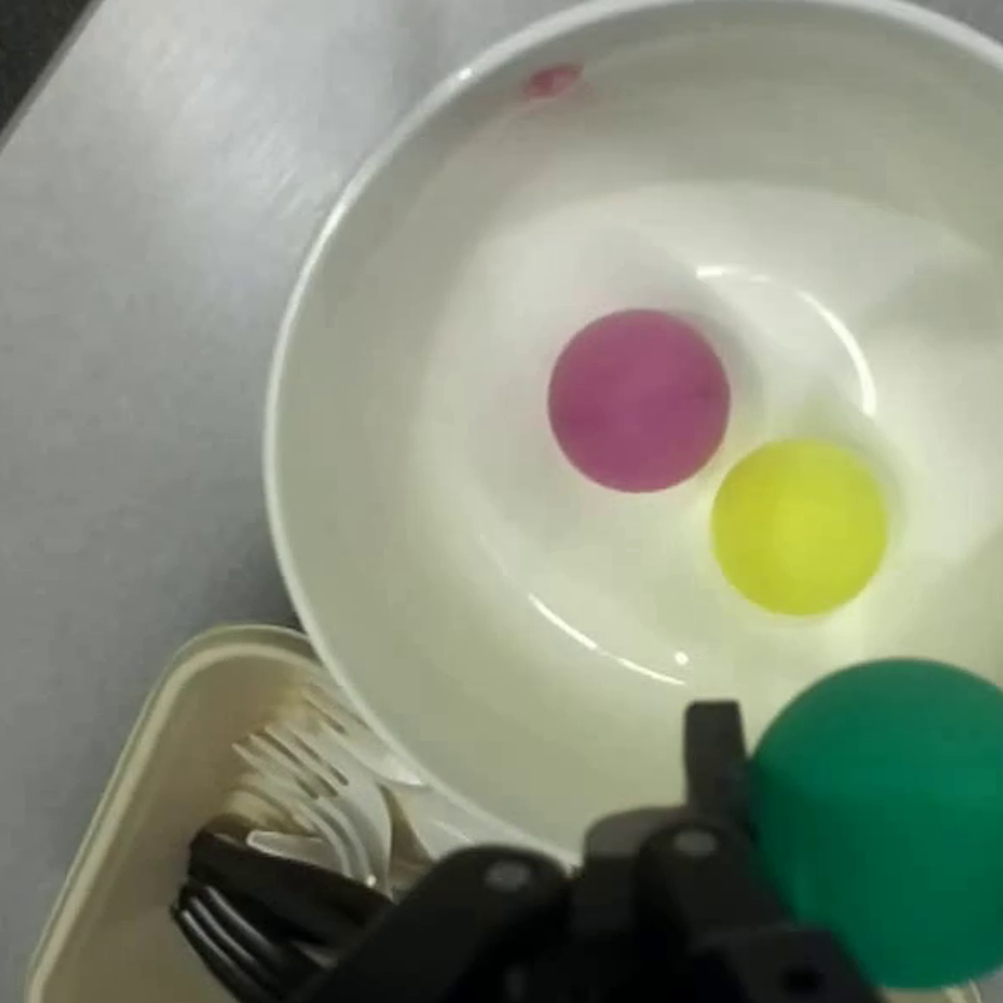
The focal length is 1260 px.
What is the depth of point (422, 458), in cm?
28.2
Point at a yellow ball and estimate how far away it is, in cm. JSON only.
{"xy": [796, 520], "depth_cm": 27.6}
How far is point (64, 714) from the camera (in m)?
0.350
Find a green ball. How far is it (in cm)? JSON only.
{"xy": [909, 774], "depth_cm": 14.2}
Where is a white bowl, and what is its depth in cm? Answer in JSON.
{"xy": [803, 174], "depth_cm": 26.4}
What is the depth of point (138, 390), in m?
0.311
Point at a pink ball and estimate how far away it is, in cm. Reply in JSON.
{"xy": [635, 383], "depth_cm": 26.3}
